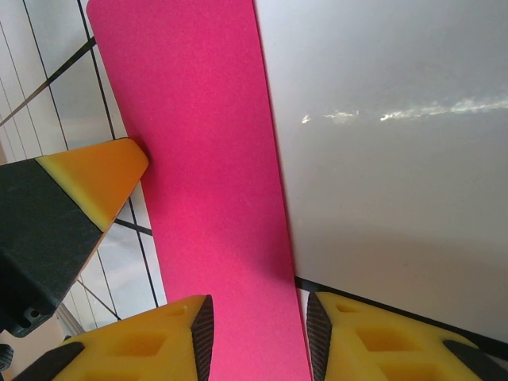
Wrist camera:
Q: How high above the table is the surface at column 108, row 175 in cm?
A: 2.3
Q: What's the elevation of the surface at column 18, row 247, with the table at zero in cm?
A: 5.8
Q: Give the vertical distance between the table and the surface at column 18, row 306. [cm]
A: 6.3
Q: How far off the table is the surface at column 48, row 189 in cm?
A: 4.4
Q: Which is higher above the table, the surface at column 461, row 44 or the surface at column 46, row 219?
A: surface at column 46, row 219
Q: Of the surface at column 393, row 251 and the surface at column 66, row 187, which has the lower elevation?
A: surface at column 393, row 251
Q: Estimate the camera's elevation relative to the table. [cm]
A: 6.5
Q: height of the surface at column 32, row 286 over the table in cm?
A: 5.8
